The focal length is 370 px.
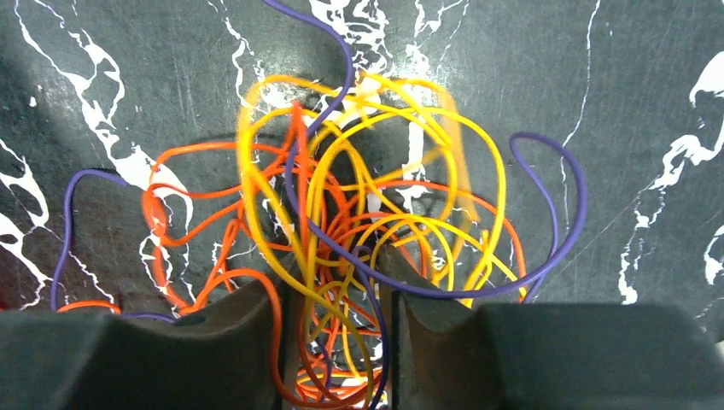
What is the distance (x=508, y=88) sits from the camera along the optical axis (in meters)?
0.134

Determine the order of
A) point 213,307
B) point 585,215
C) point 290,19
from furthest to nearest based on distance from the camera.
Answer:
1. point 585,215
2. point 290,19
3. point 213,307

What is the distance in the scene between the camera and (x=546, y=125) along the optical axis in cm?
13.9

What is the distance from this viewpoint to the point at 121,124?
0.132 meters

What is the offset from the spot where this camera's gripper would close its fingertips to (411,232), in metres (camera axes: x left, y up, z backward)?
(-0.028, 0.008, -0.001)

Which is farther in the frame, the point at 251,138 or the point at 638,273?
the point at 638,273

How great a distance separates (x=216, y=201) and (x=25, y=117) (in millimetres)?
70

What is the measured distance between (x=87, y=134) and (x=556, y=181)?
0.178m

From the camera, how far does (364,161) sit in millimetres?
140

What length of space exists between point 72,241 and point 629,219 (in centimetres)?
22.8

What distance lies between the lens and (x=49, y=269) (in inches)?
5.87

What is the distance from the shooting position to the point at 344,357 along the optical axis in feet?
0.556

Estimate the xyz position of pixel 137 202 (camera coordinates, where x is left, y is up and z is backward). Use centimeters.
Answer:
(8.7, 0.3, -14.1)

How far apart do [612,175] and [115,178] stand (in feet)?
0.635

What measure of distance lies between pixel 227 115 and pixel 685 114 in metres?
0.173

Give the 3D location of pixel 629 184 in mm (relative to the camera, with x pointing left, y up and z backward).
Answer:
(-109, 10, -149)

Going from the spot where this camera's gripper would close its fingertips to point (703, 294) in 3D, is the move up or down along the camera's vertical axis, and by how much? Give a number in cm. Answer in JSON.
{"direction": "down", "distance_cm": 2.2}

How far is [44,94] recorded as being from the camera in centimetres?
12.7

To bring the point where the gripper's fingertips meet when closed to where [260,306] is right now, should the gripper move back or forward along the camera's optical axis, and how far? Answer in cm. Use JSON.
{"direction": "back", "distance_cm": 6.7}

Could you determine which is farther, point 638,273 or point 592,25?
point 638,273

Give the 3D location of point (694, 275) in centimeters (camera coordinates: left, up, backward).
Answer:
(-15.0, -3.0, -16.5)

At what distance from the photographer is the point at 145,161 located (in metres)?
0.137

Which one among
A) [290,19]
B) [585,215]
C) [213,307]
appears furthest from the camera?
[585,215]

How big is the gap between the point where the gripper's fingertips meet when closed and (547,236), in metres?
0.086

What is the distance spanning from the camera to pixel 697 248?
0.161m

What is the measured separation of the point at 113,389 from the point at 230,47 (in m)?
0.120
